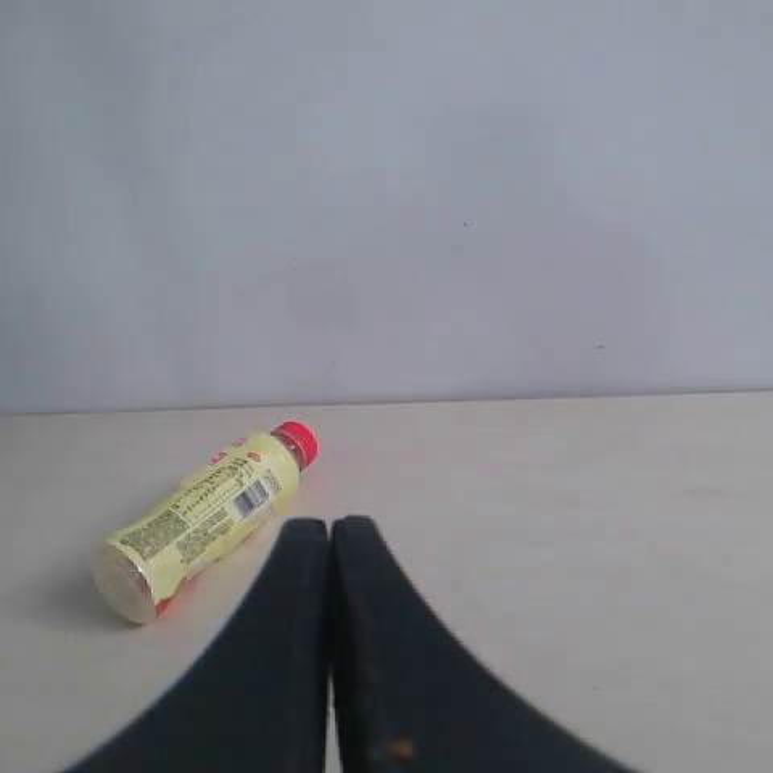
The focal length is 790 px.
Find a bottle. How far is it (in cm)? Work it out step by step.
Pixel: (211, 519)
Endpoints: (106, 599), (308, 428)
Size in the image = √((308 - 106)² + (599 - 428)²) = 265 px
Physical size ≈ 20.2 cm
Distance from the camera = focal length × physical size / size in the image = 790 × 20.2 / 265 = 60.2 cm
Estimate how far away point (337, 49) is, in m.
0.609
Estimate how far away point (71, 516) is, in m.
0.679
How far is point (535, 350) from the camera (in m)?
0.682
